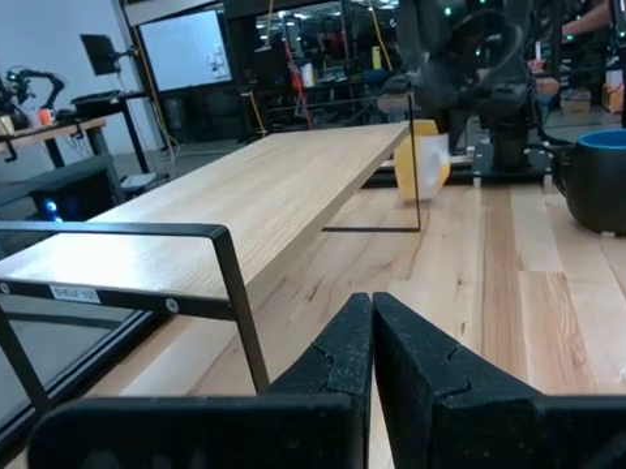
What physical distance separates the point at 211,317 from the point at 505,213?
1.633ft

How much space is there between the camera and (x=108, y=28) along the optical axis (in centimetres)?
463.7

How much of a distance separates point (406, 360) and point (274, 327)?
36.4 centimetres

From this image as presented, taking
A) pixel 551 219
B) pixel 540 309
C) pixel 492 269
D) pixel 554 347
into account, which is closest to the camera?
pixel 554 347

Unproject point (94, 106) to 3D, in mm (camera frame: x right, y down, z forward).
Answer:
(-1819, -1072, 3591)

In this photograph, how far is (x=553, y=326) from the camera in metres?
0.352

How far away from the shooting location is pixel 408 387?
0.235 ft

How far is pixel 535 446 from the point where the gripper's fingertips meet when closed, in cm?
7.3

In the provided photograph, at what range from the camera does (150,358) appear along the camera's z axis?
0.407m

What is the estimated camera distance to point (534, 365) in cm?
31.7

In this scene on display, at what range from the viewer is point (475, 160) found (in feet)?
2.429

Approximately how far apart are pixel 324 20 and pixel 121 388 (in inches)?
170.14

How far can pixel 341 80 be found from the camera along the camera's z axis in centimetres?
422.4

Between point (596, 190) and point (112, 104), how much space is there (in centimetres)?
399.6

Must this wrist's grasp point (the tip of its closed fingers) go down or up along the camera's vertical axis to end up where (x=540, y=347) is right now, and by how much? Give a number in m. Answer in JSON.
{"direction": "down", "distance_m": 0.072}

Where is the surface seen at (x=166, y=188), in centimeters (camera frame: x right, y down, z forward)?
(-13.9, -4.4, 40.8)

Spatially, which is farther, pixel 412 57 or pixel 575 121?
pixel 575 121

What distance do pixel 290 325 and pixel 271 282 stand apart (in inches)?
8.27

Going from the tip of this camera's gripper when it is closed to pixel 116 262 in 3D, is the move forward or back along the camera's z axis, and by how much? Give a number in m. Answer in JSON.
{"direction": "forward", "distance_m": 0.149}

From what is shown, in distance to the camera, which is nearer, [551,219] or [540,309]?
[540,309]

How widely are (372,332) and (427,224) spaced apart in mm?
534

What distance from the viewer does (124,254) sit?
0.875ft

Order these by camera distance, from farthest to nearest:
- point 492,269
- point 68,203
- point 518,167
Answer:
point 68,203 > point 518,167 > point 492,269

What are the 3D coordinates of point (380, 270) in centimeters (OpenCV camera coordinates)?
(8.0, 4.2, 49.7)

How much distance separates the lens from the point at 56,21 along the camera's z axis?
4.238 m

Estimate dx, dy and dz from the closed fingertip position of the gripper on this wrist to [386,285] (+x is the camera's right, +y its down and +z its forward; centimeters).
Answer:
(6.7, 3.7, 35.4)
